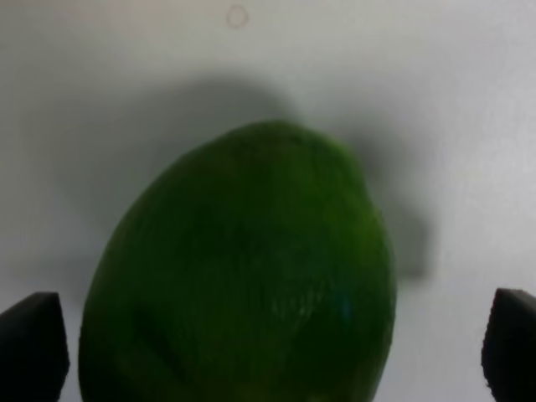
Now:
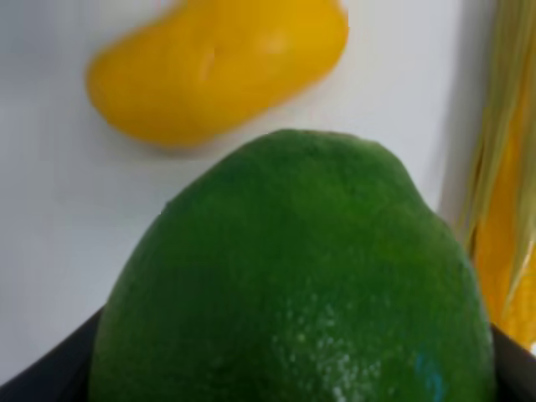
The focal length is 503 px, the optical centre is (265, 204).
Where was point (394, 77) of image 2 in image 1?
out of view
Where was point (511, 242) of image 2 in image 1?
out of view
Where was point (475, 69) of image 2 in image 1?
out of view
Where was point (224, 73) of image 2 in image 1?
out of view
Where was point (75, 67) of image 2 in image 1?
out of view
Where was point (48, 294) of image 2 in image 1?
out of view
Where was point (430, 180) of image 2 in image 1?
out of view
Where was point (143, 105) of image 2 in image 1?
out of view
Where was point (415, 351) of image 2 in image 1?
on the gripper
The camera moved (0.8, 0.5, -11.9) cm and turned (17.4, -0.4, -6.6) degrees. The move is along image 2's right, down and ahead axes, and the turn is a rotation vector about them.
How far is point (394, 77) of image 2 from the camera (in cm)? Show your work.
Match in image 1: out of view, so can't triangulate
Estimated depth ≈ 23.5 cm
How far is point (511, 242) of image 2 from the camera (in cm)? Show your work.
Match in image 1: out of view, so can't triangulate
Estimated depth ≈ 20.2 cm
